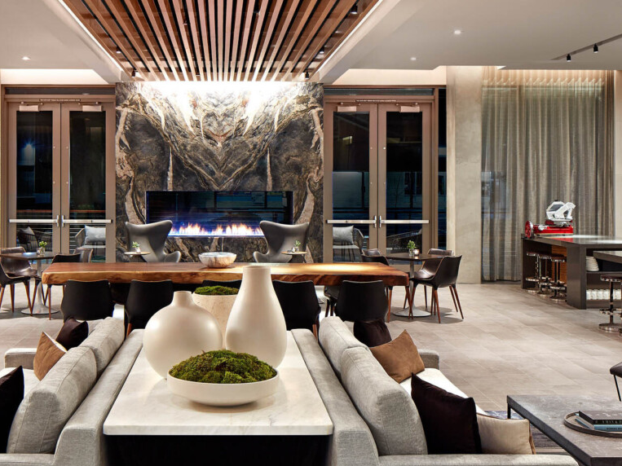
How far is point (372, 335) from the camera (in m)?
5.05
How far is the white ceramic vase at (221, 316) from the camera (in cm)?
497.3
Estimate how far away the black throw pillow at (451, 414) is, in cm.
312.9
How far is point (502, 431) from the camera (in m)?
3.12
